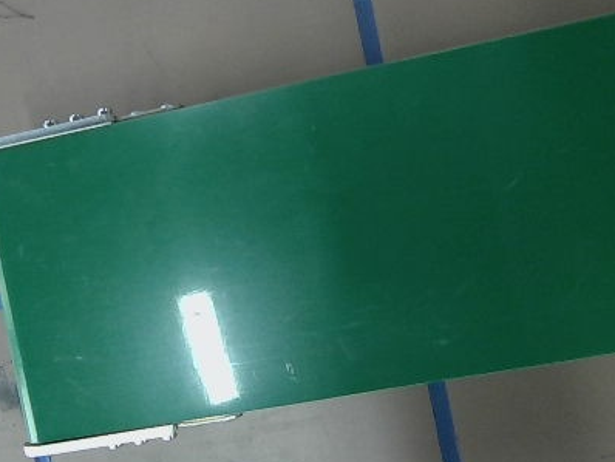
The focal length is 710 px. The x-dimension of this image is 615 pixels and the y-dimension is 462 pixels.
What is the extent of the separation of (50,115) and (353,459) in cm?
27.0

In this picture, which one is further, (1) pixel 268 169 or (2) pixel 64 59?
(2) pixel 64 59

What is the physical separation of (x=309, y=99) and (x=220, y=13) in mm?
103

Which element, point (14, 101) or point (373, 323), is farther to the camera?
point (14, 101)

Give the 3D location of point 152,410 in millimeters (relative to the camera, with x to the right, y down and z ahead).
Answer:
(-78, 90, 354)

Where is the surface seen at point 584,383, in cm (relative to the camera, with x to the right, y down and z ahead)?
(15.3, 8.5, 40.2)

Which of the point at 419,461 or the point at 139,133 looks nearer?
the point at 139,133

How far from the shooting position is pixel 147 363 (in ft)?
1.161

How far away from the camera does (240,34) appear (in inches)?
16.14

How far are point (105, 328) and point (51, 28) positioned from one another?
0.187 metres

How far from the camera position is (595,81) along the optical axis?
340mm

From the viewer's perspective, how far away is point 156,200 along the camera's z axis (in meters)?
0.351

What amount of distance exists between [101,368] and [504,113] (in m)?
0.233

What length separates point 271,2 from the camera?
40.8 centimetres

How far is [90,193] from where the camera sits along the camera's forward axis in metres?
0.351

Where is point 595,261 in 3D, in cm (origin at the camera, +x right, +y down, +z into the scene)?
(13.4, 1.5, 34.2)

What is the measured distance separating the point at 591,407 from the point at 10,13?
404 millimetres

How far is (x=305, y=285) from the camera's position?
1.147ft

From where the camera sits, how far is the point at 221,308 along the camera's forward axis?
0.352 metres

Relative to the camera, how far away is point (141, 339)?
0.354 m

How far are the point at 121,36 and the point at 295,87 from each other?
13.2 centimetres
